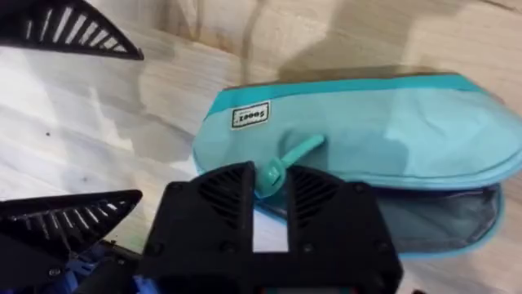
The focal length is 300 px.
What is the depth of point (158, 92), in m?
0.29
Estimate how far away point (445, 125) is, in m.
0.18
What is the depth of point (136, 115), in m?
0.31
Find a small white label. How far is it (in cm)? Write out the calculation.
Location: (250, 116)
Endpoints: (231, 120), (269, 110)
Size in pixels = √((269 − 231)² + (120 − 110)²) = 39 px
True size ≈ 3.2 cm
Depth = focal length × true size ÷ size in pixels = 300 × 3.2 ÷ 39 = 24.6 cm
